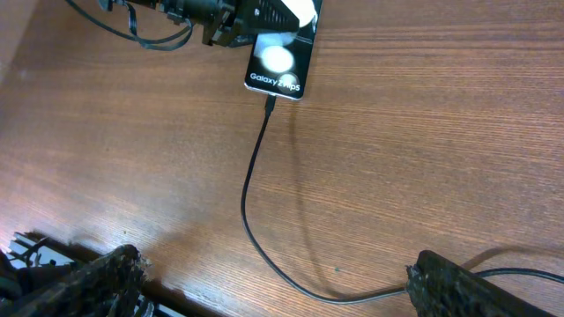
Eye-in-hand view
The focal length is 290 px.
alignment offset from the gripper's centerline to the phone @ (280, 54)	left 0.1 cm; up 4.1 cm
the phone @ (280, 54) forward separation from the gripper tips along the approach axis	29.9 cm
